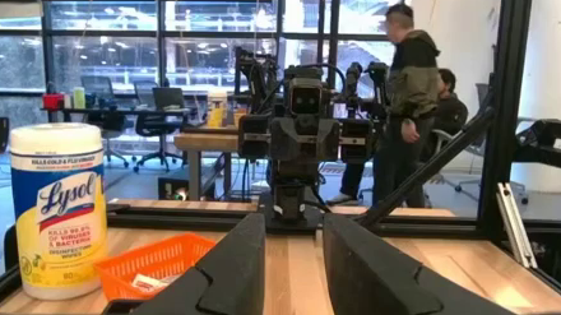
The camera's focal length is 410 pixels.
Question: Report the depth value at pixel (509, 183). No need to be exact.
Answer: Roughly 75 cm

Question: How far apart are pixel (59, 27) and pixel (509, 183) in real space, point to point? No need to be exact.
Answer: Roughly 508 cm

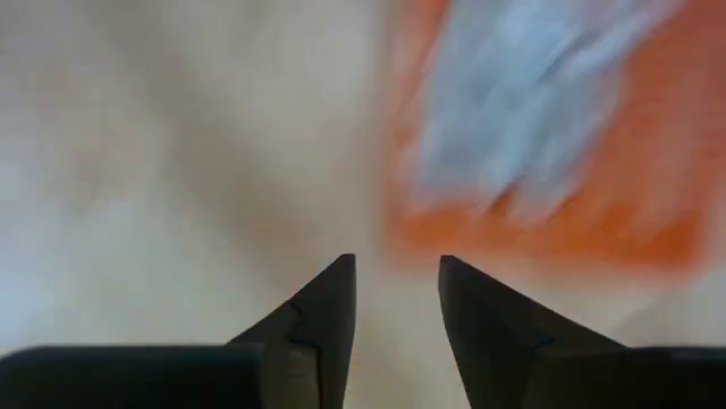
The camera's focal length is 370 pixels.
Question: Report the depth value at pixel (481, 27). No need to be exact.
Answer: Roughly 15 cm

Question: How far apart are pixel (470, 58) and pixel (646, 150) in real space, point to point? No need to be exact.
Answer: Roughly 9 cm

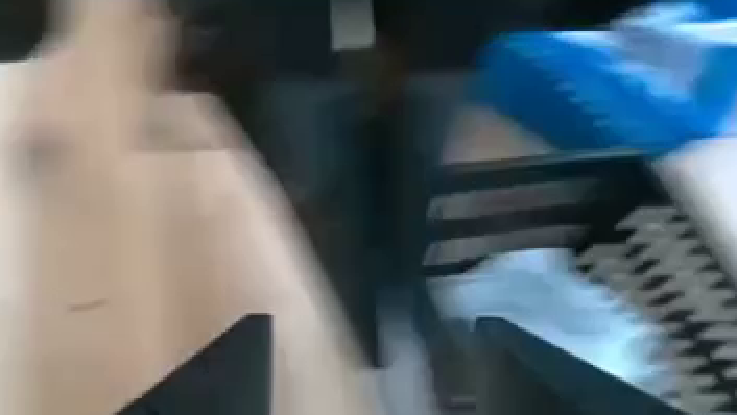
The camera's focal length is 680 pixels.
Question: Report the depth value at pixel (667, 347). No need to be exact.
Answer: Roughly 25 cm

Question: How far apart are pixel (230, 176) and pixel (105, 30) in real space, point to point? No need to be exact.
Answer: Roughly 9 cm

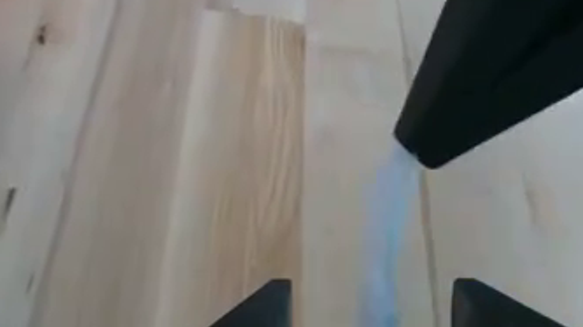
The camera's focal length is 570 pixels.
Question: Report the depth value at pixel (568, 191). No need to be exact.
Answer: Roughly 22 cm

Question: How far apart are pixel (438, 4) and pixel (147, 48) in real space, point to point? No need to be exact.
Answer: Roughly 14 cm

